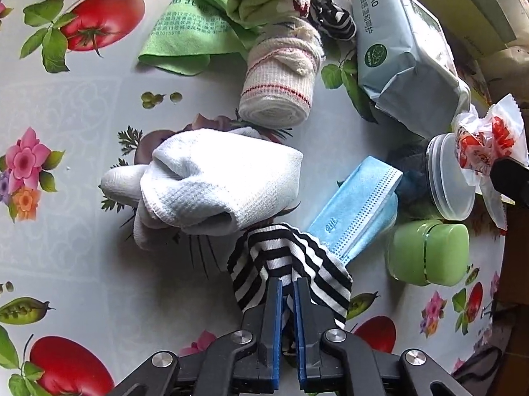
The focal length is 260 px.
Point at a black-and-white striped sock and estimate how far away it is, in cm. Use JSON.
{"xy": [286, 262], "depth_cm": 12.3}
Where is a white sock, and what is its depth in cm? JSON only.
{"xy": [219, 186], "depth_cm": 9.3}
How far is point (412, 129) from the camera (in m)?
0.190
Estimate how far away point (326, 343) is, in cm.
7.4
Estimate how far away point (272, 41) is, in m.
0.123
